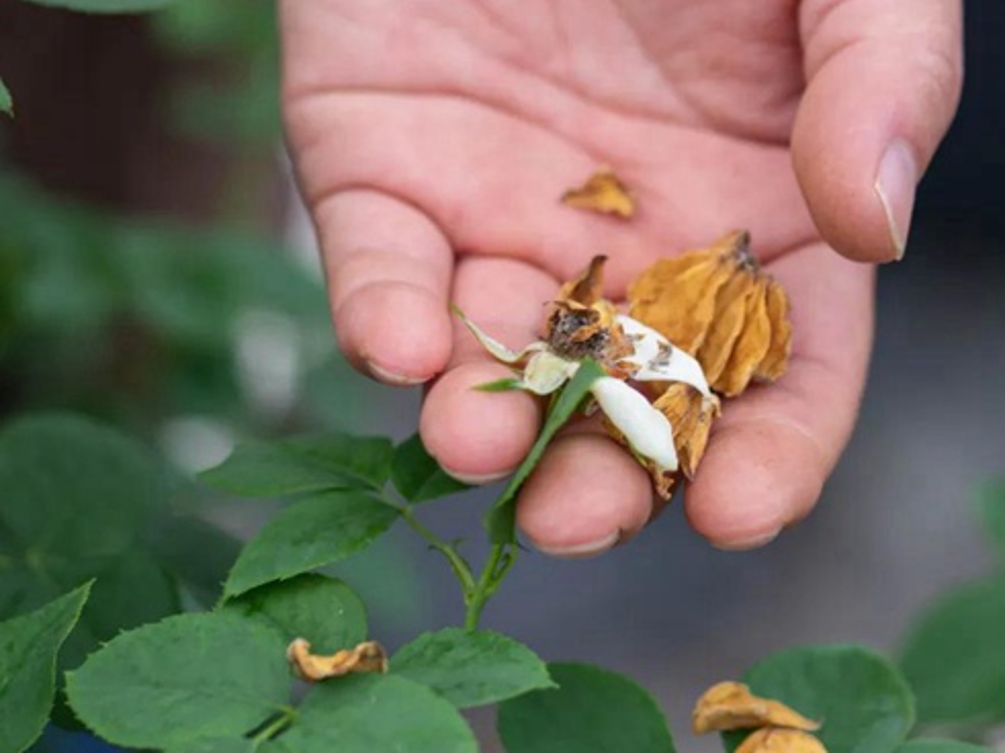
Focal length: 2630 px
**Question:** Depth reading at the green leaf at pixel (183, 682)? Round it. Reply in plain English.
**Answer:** Looks like 14 inches.

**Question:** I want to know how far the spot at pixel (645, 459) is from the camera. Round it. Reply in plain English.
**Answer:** Around 16 inches.

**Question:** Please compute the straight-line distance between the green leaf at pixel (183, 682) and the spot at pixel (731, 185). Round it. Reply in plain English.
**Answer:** Approximately 8 inches.

